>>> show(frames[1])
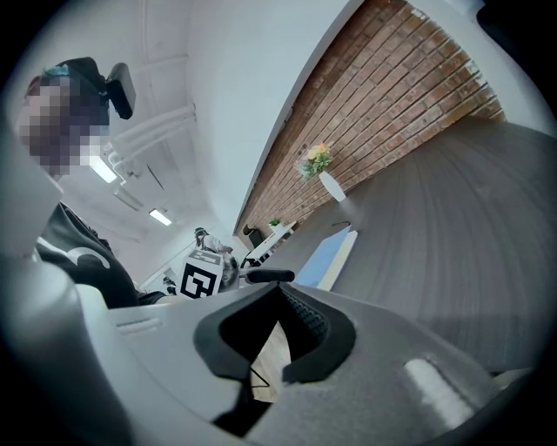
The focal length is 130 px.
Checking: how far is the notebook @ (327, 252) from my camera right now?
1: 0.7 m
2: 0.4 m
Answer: 2: 0.4 m
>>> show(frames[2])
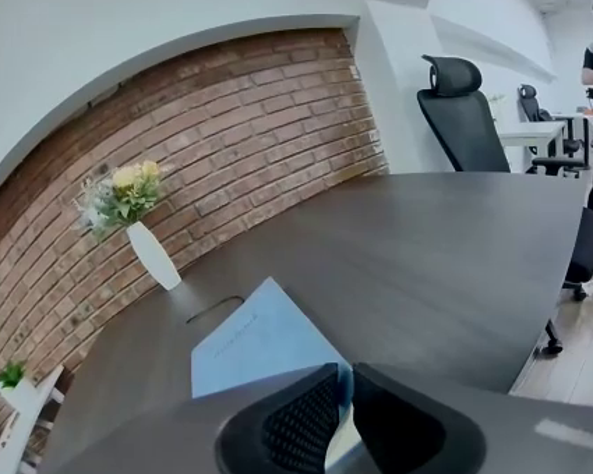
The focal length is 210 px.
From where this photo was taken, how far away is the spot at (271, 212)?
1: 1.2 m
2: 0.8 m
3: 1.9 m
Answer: 2: 0.8 m
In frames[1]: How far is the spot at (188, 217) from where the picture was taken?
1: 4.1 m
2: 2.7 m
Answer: 1: 4.1 m
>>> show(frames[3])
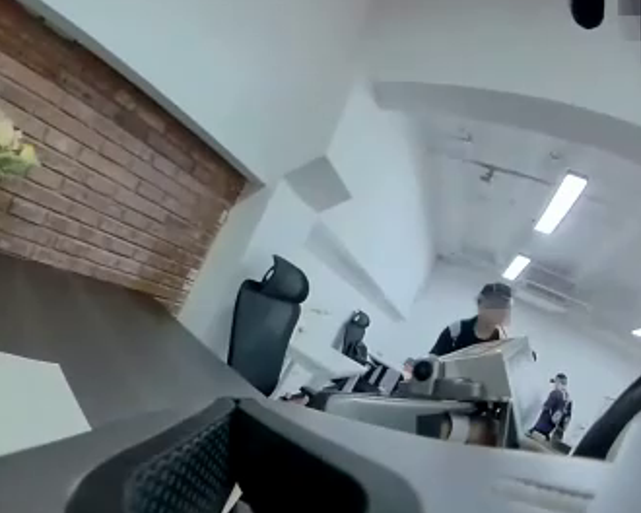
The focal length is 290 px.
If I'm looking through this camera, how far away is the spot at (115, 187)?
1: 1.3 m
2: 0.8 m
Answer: 2: 0.8 m
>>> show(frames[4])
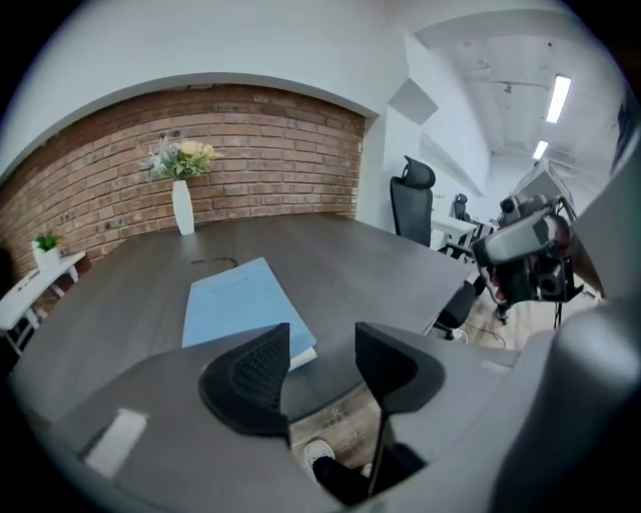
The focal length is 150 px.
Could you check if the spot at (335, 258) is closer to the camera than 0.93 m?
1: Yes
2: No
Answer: 1: Yes
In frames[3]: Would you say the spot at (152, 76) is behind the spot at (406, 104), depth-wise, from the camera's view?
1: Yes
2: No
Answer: 2: No
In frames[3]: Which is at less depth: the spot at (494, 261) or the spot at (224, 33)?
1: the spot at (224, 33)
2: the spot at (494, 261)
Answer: 1: the spot at (224, 33)
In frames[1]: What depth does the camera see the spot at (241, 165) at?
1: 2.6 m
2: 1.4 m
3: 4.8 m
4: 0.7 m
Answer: 2: 1.4 m
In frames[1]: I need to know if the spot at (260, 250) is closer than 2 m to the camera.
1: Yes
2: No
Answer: 1: Yes
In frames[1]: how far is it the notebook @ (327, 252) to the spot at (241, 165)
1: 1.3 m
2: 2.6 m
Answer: 1: 1.3 m
